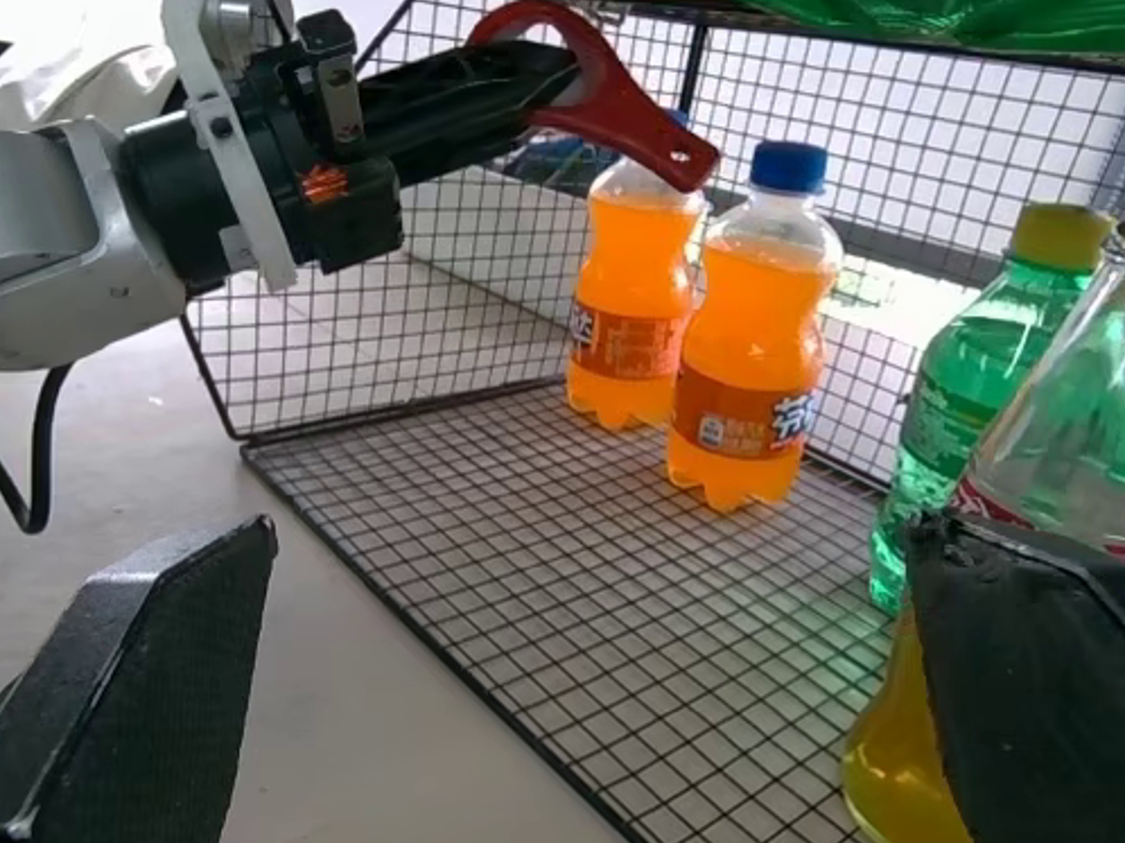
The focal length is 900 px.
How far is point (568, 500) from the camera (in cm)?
41.6
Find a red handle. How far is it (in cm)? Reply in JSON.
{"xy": [613, 114], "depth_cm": 28.9}
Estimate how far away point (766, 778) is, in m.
0.275
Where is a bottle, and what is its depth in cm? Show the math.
Location: (748, 374)
Edges: (723, 512), (791, 143)
Size in pixels = sqrt((791 - 723)^2 + (512 - 143)^2) = 375 px
True size ≈ 16.4 cm
Depth = focal length * true size / size in pixels = 900 * 16.4 / 375 = 39.4 cm
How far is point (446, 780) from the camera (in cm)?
26.5
